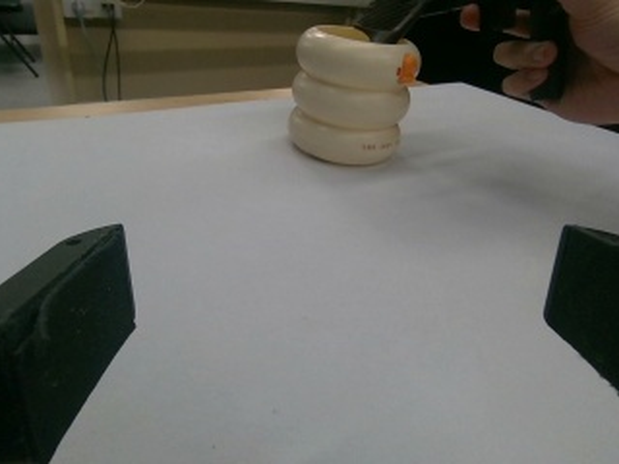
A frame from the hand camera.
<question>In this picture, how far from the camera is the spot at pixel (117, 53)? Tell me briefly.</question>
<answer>Roughly 136.5 centimeters.</answer>
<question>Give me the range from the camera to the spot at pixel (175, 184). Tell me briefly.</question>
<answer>Maybe 29.4 centimeters.</answer>
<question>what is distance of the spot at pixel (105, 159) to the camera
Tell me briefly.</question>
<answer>The camera is 31.2 centimeters from the spot at pixel (105, 159).</answer>
